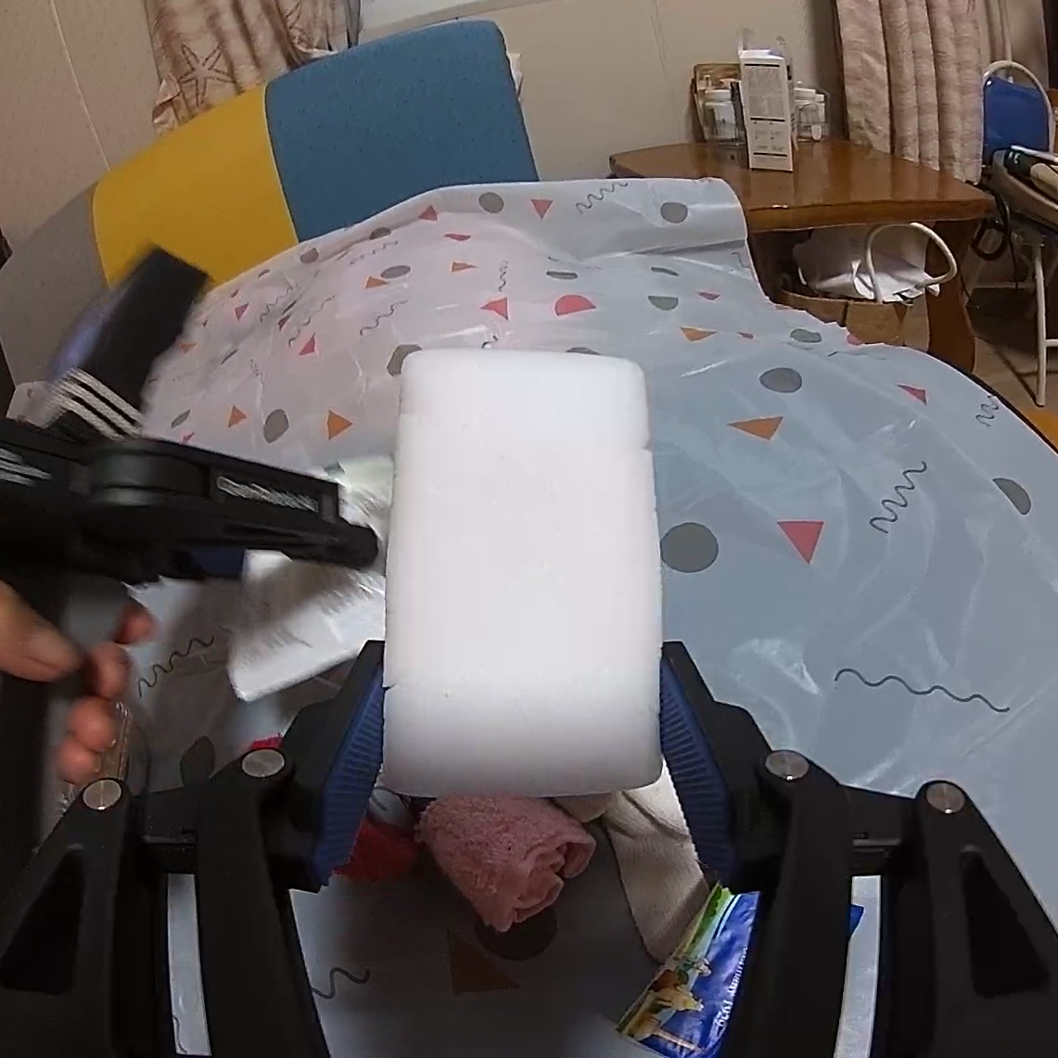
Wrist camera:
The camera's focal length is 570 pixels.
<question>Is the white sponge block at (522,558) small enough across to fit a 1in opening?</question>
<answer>No</answer>
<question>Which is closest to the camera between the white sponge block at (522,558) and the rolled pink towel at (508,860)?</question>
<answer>the white sponge block</answer>
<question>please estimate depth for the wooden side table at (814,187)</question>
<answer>The wooden side table at (814,187) sits about 63.7cm away.</answer>
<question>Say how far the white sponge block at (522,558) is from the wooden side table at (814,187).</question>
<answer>Roughly 80.5cm.</answer>
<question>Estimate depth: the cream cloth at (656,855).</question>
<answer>Somewhere near 17.4cm.</answer>
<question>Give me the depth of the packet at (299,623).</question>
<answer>The packet at (299,623) sits about 18.7cm away.</answer>
